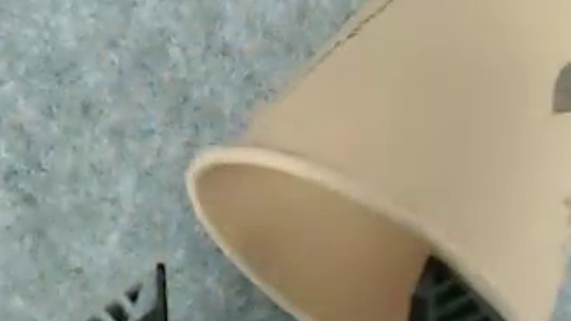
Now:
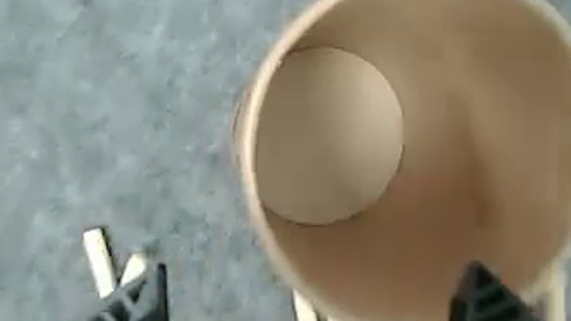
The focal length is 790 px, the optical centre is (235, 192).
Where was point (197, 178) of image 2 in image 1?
out of view
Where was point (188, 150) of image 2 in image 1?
out of view
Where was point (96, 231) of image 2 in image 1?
out of view
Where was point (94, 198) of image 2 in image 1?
out of view
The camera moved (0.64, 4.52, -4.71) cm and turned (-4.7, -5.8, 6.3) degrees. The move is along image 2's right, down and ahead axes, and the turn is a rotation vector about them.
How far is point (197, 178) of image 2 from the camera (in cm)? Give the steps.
Same point in image 1: out of view, so can't triangulate
Depth by eye: about 24.6 cm
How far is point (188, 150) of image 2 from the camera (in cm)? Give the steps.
Same point in image 1: out of view, so can't triangulate
Depth by eye: about 24.4 cm
